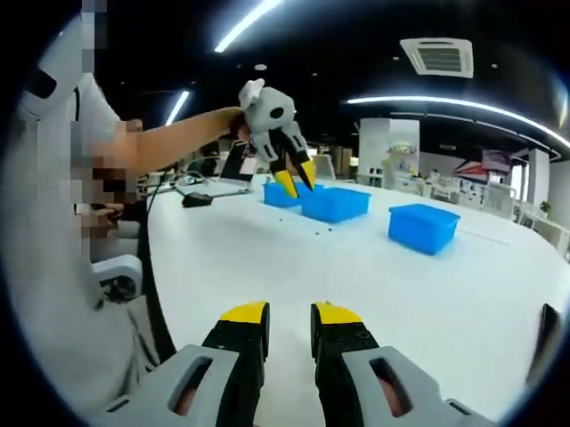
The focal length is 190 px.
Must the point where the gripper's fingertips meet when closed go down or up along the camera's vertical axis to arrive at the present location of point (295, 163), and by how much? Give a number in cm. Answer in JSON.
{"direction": "up", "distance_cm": 14.1}

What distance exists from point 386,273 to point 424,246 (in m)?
0.113

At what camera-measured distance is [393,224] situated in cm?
31.4

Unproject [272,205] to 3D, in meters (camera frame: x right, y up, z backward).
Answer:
(-0.054, 0.027, -0.544)

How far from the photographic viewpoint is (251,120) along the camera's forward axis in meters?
0.271

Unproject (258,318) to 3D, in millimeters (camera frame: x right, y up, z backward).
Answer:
(-16, -54, -85)

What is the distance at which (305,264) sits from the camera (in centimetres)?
23.6

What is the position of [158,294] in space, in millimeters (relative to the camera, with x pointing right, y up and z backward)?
(-141, -85, -150)

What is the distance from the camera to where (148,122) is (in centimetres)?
371.2

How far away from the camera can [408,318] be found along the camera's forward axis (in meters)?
0.131

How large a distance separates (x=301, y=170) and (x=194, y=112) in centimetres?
547.3

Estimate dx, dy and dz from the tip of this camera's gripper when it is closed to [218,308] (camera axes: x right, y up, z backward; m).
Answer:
(-0.078, -0.032, -0.022)

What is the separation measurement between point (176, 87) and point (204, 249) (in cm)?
442.8

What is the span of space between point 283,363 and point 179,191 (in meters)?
0.847

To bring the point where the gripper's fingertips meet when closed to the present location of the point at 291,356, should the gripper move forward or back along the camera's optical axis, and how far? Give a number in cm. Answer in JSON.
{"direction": "back", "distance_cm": 2.1}

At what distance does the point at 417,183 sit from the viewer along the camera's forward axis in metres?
2.653

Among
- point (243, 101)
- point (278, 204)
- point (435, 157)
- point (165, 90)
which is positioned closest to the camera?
point (243, 101)

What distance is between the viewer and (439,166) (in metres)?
3.818

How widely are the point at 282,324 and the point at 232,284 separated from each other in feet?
0.253

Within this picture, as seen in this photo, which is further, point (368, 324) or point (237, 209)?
point (237, 209)

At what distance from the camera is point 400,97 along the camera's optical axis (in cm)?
276.6

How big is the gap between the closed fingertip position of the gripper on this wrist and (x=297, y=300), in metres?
0.051

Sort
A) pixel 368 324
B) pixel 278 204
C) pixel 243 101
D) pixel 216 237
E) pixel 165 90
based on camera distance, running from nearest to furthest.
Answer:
pixel 368 324 < pixel 243 101 < pixel 216 237 < pixel 278 204 < pixel 165 90

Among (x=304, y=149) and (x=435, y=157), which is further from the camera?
(x=435, y=157)

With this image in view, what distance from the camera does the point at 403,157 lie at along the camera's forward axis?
333.7 cm

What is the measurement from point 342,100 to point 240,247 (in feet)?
14.891

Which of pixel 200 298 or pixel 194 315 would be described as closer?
pixel 194 315
